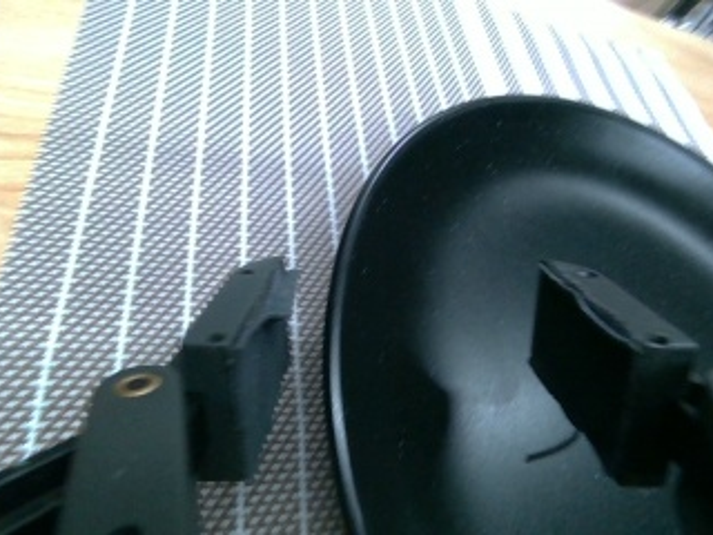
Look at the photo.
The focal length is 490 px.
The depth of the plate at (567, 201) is 16.5 centimetres.
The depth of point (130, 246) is 11.9 centimetres.
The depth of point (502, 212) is 15.1 centimetres.
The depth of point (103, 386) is 6.4 centimetres.
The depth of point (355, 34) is 19.8 centimetres.
